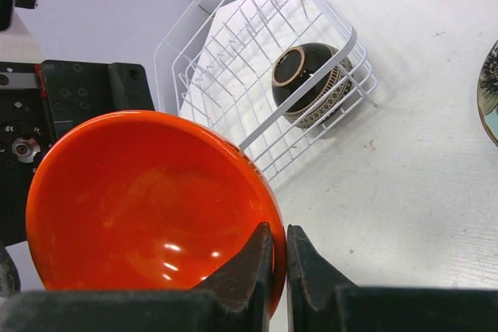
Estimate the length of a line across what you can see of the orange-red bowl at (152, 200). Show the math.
True span ≈ 10.2 cm
Edges: (29, 193), (280, 217)
Apparent span = √((280 - 29)² + (217 - 193)²) = 252 px
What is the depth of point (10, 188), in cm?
18.9
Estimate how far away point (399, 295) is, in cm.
3.3
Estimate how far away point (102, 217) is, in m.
0.162
